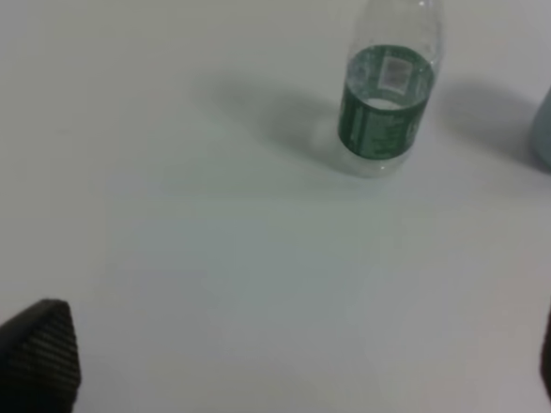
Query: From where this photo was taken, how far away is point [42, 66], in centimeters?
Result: About 49.3 cm.
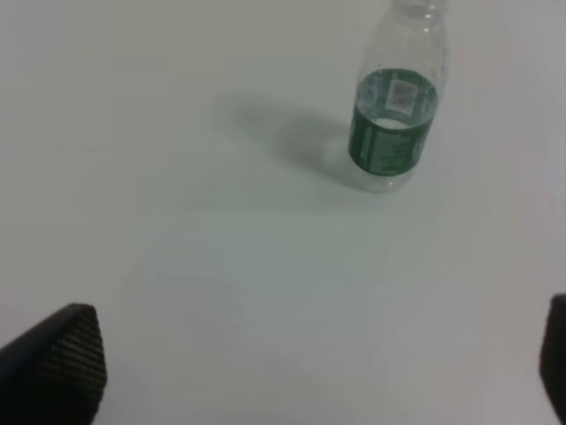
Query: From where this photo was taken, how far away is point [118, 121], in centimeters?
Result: About 45.6 cm.
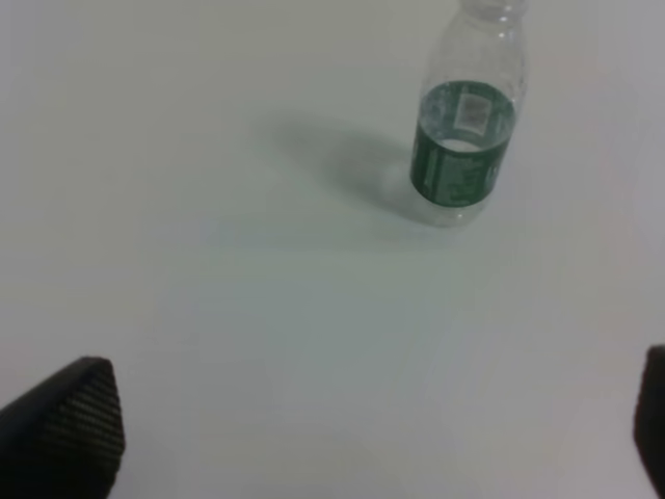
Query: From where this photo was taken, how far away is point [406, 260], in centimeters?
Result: About 39.9 cm.
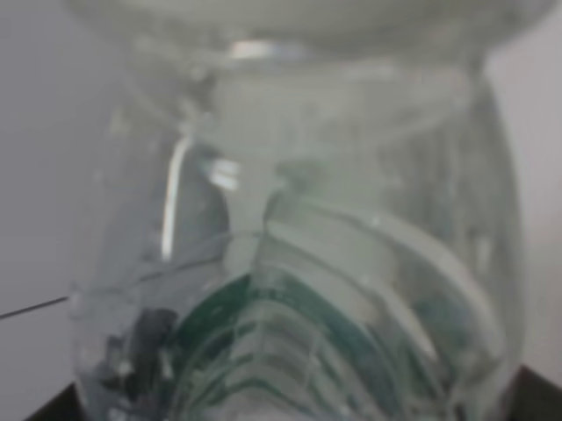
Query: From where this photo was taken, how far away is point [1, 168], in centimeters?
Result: About 27.5 cm.
